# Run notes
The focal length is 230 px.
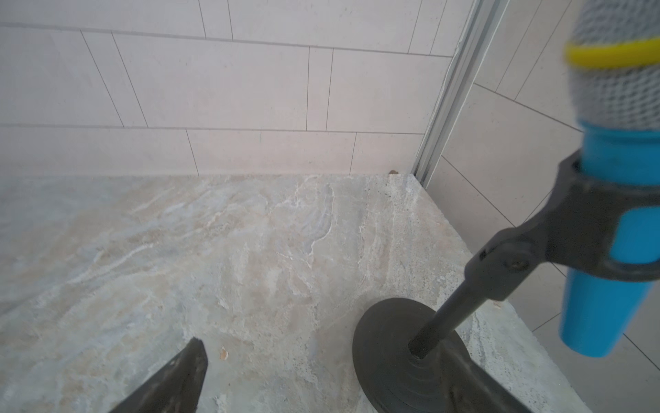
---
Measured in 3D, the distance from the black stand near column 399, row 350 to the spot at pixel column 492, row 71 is 376 millimeters.
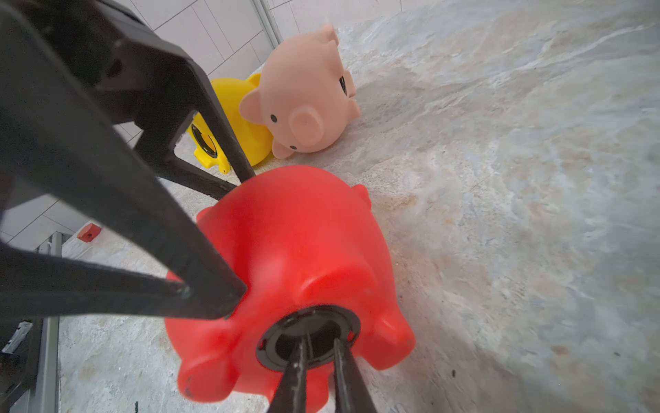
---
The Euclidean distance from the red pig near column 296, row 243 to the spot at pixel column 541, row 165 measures 189 millimeters.
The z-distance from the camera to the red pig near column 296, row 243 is 87 millimeters.
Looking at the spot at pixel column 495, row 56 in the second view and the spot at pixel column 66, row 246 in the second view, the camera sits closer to the spot at pixel column 495, row 56 in the second view.
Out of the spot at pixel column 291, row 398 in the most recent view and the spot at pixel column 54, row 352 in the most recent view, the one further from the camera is the spot at pixel column 54, row 352 in the most recent view.
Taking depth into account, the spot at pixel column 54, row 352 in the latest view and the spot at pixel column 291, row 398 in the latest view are 385 millimeters apart.
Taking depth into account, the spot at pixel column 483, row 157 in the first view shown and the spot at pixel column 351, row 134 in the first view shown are 225 millimeters apart.
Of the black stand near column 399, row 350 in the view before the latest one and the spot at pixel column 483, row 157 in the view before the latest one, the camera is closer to the black stand near column 399, row 350 in the view before the latest one.
